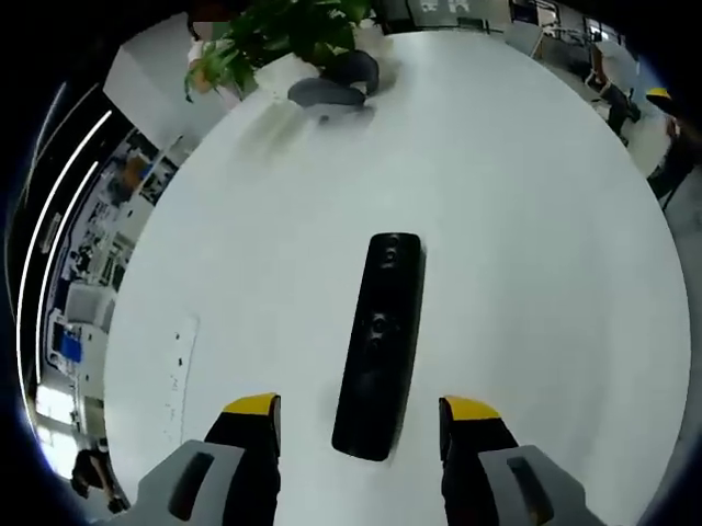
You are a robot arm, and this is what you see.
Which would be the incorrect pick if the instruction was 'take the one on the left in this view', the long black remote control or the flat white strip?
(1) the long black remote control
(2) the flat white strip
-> (1) the long black remote control
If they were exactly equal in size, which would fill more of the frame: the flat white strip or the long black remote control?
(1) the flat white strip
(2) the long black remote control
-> (2) the long black remote control
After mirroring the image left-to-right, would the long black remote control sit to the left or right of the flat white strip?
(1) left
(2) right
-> (1) left
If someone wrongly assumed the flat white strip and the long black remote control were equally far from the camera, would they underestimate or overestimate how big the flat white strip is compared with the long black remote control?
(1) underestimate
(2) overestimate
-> (1) underestimate
